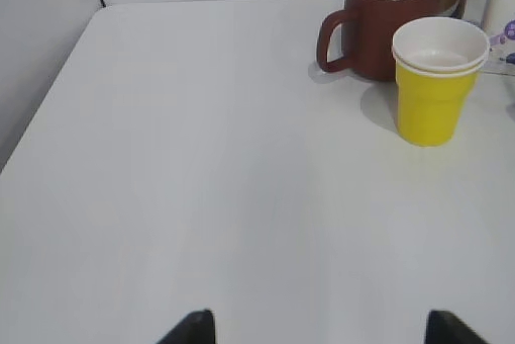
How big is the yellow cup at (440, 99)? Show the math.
Actual size ≈ 9.9 cm
Edges: (440, 17), (440, 144)
Size in the image = 144 − 17 = 127 px
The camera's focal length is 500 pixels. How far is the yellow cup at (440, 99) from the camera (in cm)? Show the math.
Depth = focal length × actual size ÷ size in the image = 500 × 9.9 ÷ 127 = 39.0 cm
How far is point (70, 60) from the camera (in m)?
0.533
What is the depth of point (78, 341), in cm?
31.3
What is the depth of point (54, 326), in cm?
32.1
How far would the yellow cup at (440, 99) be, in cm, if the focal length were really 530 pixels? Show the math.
Depth = focal length × actual size ÷ size in the image = 530 × 9.9 ÷ 127 = 41.3 cm
